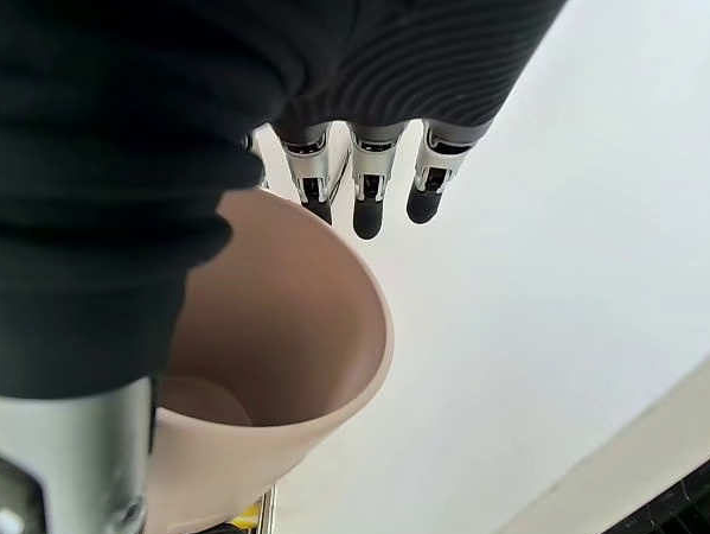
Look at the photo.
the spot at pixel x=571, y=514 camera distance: 0.144 m
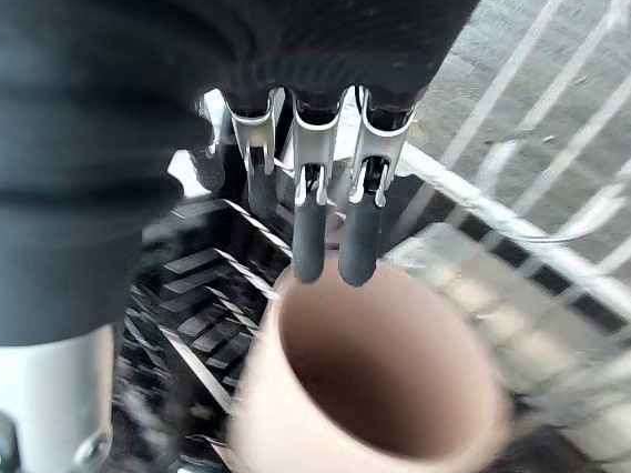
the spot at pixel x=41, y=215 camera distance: 0.045 m
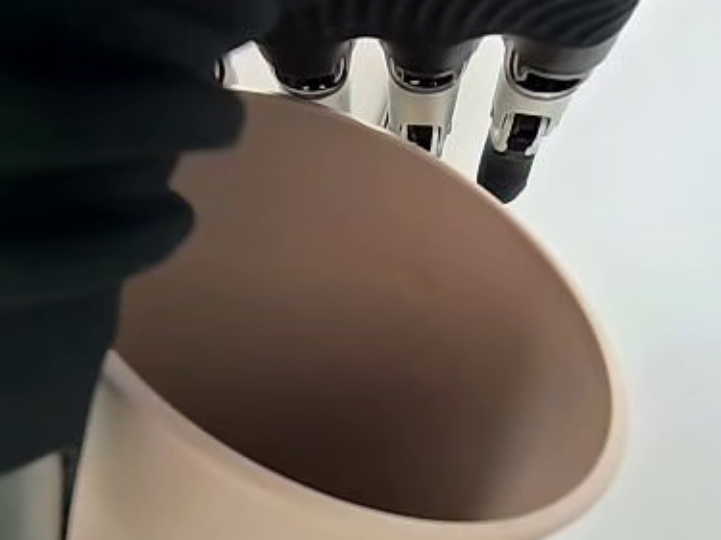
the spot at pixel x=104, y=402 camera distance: 0.070 m
